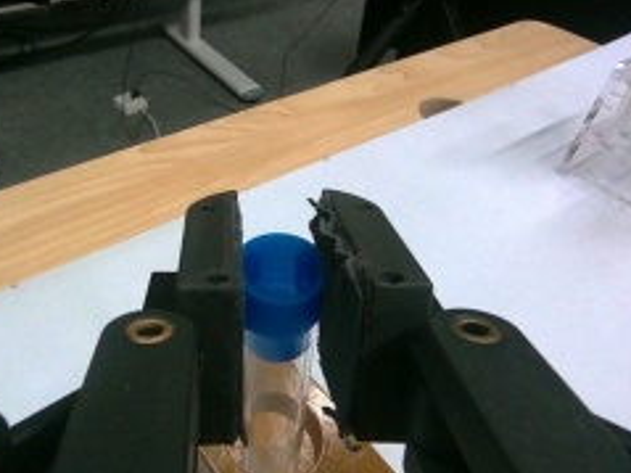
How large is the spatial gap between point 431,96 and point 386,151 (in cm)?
13.2

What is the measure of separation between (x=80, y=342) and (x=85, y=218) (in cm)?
10.6

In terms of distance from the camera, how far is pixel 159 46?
5.786 feet

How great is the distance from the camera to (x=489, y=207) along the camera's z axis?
356mm

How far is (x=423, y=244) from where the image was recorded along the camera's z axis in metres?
0.32

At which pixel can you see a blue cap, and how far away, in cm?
[281,284], 9.4 cm

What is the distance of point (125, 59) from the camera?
1.68 m

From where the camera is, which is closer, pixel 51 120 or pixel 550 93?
pixel 550 93

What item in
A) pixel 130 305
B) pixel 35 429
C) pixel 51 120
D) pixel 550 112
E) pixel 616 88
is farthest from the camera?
pixel 51 120

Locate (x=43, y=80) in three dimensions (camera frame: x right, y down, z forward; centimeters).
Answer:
(-77.1, -44.4, 152.2)

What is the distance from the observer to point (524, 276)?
0.32 meters

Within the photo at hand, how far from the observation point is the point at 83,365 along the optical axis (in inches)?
9.05

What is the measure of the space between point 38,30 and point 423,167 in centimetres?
179.2

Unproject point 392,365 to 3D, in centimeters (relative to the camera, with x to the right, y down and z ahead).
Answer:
(1.0, 1.7, 8.0)

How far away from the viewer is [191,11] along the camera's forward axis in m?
1.68

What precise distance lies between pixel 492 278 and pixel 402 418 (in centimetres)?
24.1

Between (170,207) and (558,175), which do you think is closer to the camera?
(170,207)

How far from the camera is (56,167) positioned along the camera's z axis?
1.26 m
